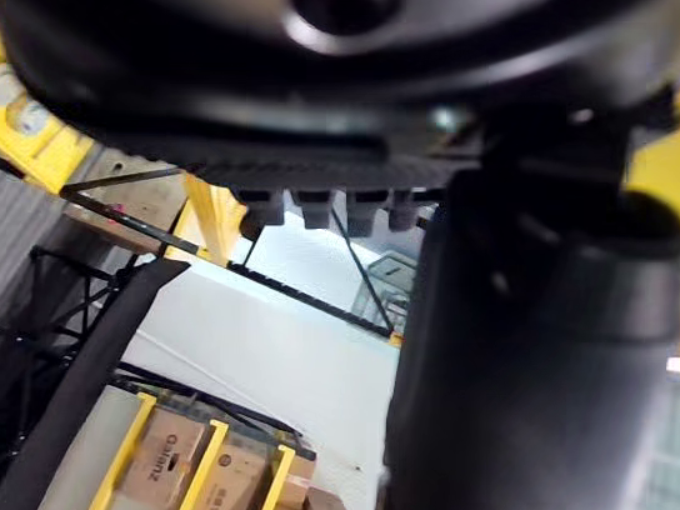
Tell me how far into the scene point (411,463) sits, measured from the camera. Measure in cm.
5.9 centimetres.
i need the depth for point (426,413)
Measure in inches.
2.2 inches.
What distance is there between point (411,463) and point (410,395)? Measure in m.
0.011 metres.
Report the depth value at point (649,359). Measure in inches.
1.7 inches.
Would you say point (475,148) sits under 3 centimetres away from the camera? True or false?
False.
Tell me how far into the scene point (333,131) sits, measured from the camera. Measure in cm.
5.1 centimetres.
